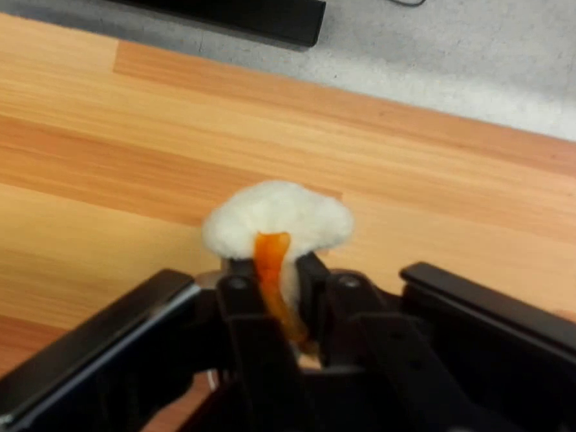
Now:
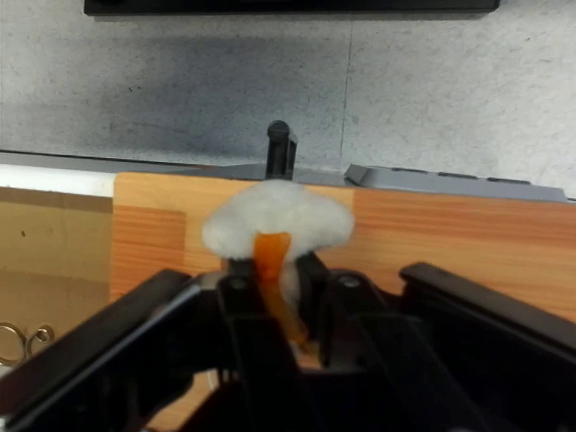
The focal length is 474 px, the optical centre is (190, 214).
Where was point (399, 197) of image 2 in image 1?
[164, 55]
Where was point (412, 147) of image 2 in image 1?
hidden
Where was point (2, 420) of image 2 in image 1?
on the gripper
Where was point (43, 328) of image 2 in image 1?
out of view
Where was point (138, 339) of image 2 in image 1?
on the gripper
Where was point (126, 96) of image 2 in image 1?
out of view
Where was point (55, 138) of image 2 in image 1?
out of view
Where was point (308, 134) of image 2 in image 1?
hidden
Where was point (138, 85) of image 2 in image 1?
out of view
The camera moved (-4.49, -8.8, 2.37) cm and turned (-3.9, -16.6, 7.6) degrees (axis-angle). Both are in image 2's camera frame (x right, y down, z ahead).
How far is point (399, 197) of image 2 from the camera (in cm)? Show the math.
Match in image 1: (164, 55)
Lens distortion: small
Corrected for the turn = (164, 55) rotated by (3.9, 16.6, -7.6) degrees = (280, 10)
Shift in y = 10 − 197 = -187 px
Pixels from centre = 10 − 214 = -204 px
Depth = (focal length × move down − pixels from centre × move ahead) / shift = (474 × (-8.8) − (-204) × 2.37) / (-187) = (-4171.2 − (-483.48)) / (-187) = -3687.72 / (-187) = 19.7 cm
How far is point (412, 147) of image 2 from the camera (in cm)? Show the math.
Match in image 1: hidden, so can't triangulate
Depth by eye ≈ 72.5 cm
